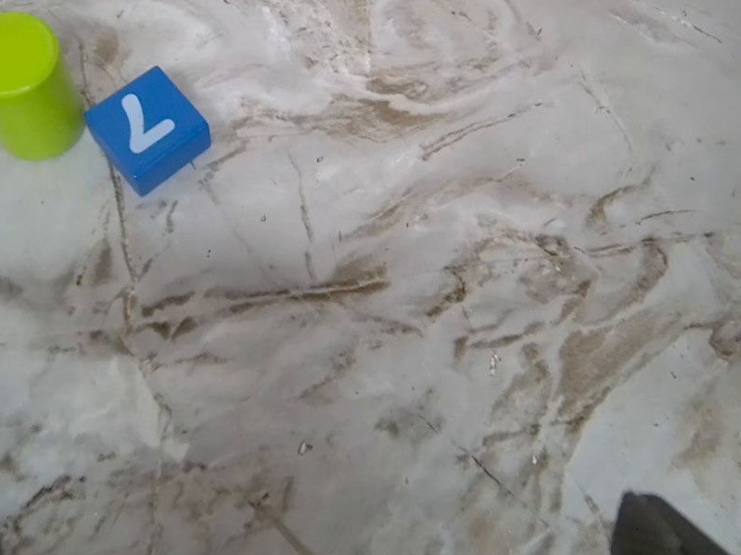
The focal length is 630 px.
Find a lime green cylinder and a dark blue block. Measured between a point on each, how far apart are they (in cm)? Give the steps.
Lime green cylinder: at (8, 55), depth: about 18.7 cm
Dark blue block: at (150, 132), depth: about 20.6 cm
Difference across the image: about 4.2 cm
Depth difference = 20.6 - 18.7 = 1.9 cm
Total distance = sqrt(difference across the image^2 + depth difference^2) = sqrt(4.2^2 + 1.9^2) = 4.6 cm
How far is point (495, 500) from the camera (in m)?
0.182
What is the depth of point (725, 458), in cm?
19.2
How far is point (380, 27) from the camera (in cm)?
24.9
